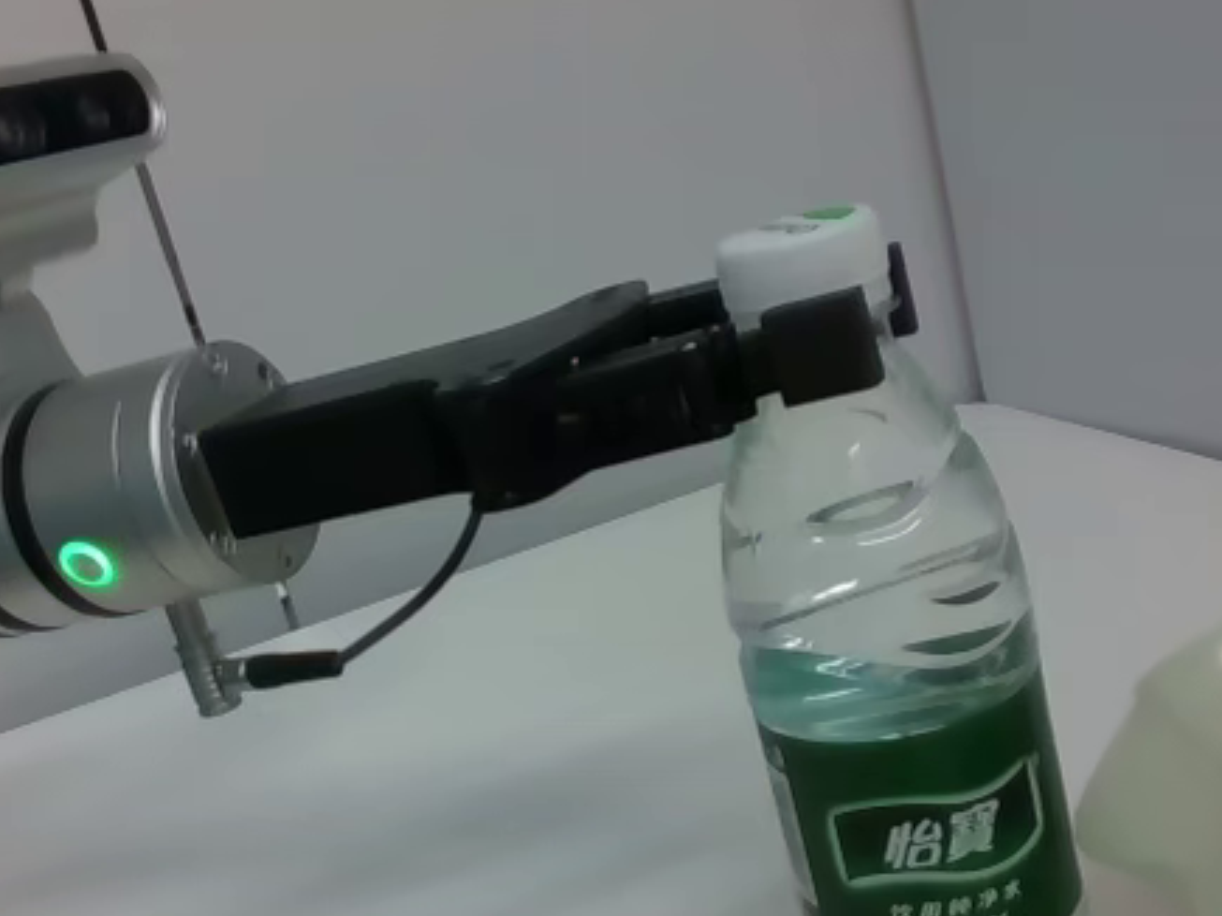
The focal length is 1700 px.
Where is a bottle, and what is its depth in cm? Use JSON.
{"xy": [880, 611], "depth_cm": 31.9}
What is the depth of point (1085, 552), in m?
0.594
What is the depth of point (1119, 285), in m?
0.701
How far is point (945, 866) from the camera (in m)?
0.329
